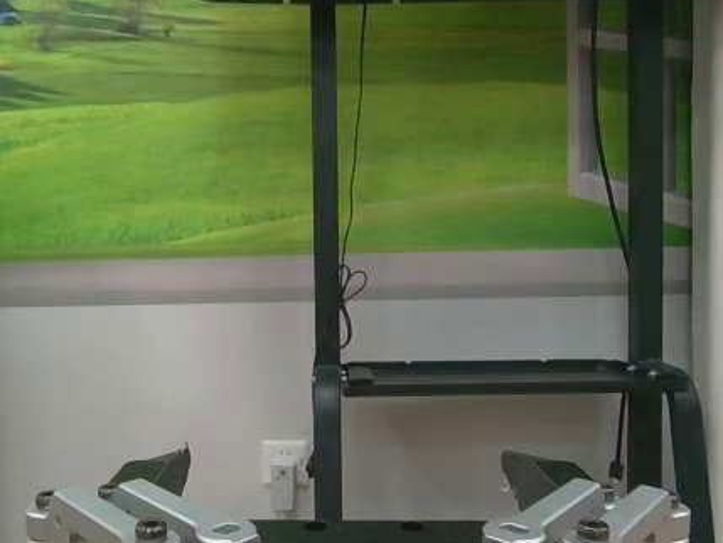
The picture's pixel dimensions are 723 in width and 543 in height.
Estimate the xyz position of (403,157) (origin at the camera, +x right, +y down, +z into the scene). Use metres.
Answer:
(0.074, -0.203, 1.206)

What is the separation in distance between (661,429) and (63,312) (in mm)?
1067

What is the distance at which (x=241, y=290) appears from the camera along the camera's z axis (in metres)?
1.203

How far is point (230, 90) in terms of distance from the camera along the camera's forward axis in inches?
47.51

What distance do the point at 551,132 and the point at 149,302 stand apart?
791 millimetres

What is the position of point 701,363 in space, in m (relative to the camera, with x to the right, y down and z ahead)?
(0.554, 0.151, 1.102)

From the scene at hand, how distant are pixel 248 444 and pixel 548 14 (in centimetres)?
94.1

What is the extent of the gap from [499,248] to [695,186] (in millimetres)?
330

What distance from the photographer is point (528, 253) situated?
1.205m

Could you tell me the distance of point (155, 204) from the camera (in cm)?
120.4

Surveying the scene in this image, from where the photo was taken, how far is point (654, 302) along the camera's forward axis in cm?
108.3

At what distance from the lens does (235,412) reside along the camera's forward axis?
1.201m

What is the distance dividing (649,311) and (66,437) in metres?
1.058

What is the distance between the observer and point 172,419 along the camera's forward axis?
1200 mm

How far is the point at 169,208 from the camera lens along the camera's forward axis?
3.950ft

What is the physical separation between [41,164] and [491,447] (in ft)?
3.226

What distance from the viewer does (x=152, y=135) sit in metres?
1.205

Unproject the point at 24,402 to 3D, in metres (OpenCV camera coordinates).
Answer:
(-0.643, 0.249, 1.200)
